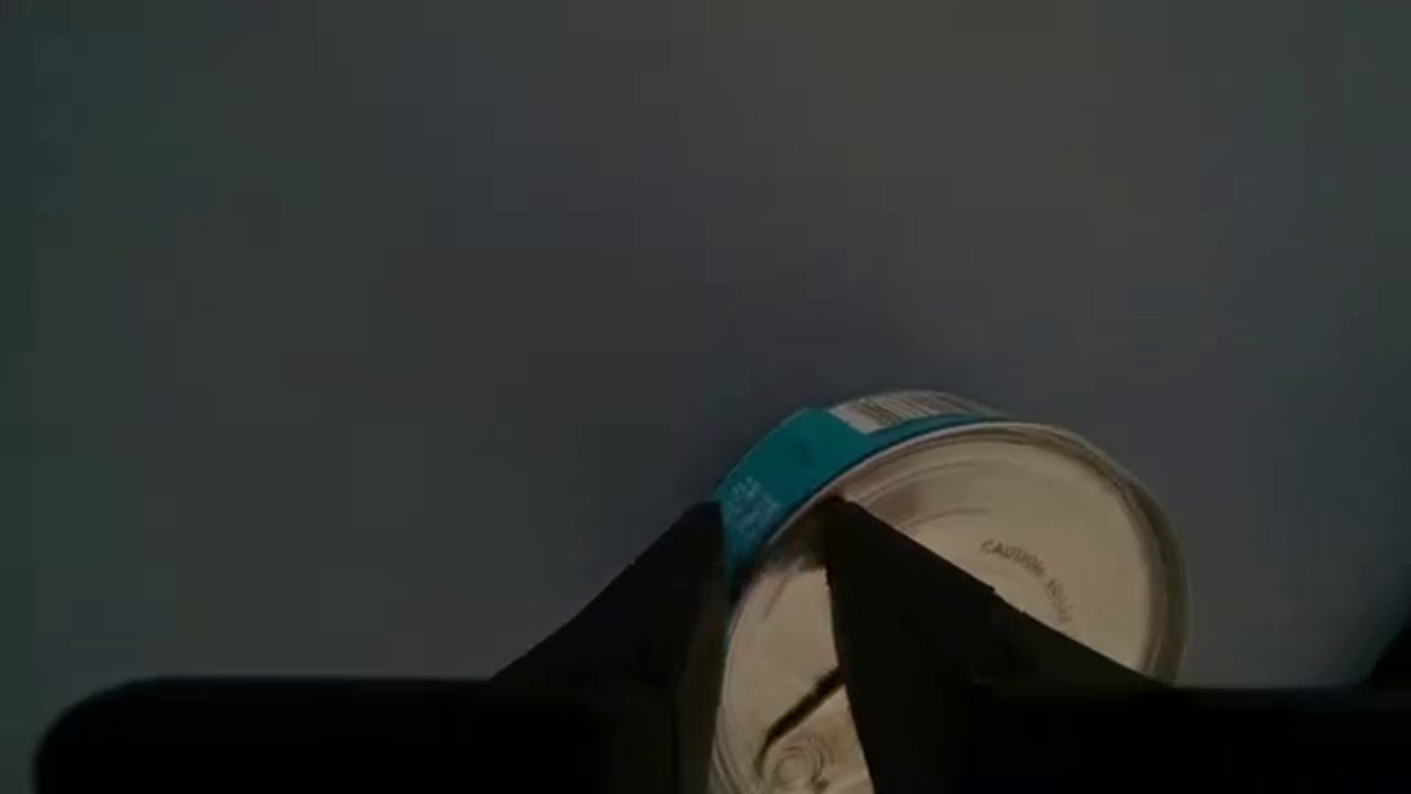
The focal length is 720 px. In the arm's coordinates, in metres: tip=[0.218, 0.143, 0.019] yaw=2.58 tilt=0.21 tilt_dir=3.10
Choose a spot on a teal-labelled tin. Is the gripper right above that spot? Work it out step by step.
Teal-labelled tin: at (830, 440)
Spot straight below the gripper: (780, 524)
Offset right in the image ≈ 0.011 m
Offset up in the image ≈ 0.011 m
Image right, in the arm's axes = (cos(yaw), sin(yaw)) = (cos(2.58), sin(2.58)) = (-0.846, 0.533)
Image up, in the arm's axes = (-sin(yaw), cos(yaw)) = (-0.533, -0.846)
Move = offset right × image right + offset up × image up = 0.011 × (-0.846, 0.533) + 0.011 × (-0.533, -0.846) = (-0.015, -0.003) m
Goal = tip + move = (0.218, 0.143) + (-0.015, -0.003) = (0.203, 0.140) m
Distance to move = √((-0.015)² + (-0.003)²) = 0.015 m
Lined up (within 0.02 m)? 0.015 < 0.02, so yes
